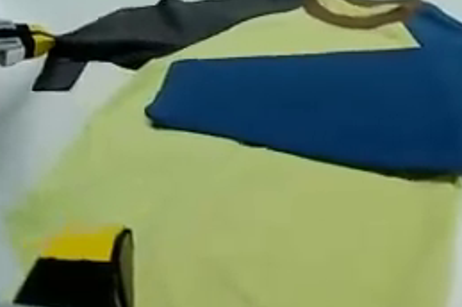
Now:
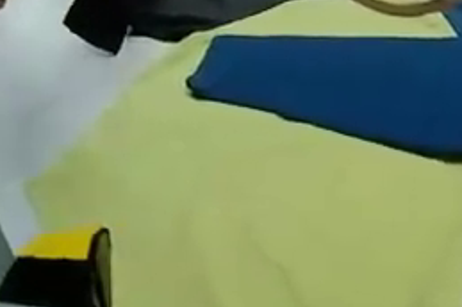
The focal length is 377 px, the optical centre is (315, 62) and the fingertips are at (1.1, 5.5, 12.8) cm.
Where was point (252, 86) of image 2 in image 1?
[210, 112]
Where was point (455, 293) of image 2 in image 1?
out of view
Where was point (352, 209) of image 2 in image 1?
[314, 234]
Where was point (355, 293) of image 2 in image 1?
out of view
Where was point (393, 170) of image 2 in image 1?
[355, 191]
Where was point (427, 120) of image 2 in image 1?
[389, 137]
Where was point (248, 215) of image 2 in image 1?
[211, 244]
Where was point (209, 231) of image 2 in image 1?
[174, 262]
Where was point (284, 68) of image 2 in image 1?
[242, 92]
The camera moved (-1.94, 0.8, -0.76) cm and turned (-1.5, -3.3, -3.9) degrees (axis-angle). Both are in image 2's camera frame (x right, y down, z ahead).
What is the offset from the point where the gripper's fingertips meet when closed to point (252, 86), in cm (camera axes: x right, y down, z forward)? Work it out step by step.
Match in image 1: (210, 112)
Lens distortion: too large to triangulate
Depth by eye ≈ 33.9 cm
Right of the camera = (x − centre x) × depth / focal length = (252 − 315) × 33.9 / 377 = -5.7 cm
Down from the camera = (y − centre y) × depth / focal length = (86 − 62) × 33.9 / 377 = 2.2 cm
From the fingertips = (right, down, depth) − fingertips = (-5.7, 2.2, 33.9) − (1.1, 5.5, 12.8) = (-6.8, -3.3, 21.1) cm
Would the fingertips close on that exact spot? no
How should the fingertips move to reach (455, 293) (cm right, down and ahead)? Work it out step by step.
Match in image 1: out of view, so can't triangulate
Depth by eye ≈ 18.4 cm
Right of the camera ≈ 8.4 cm
Down from the camera ≈ 13.8 cm
From the fingertips = (right, down, depth) − fingertips = (8.4, 13.8, 18.4) − (1.1, 5.5, 12.8) = (7.3, 8.3, 5.6) cm
Would the fingertips close on that exact spot? no
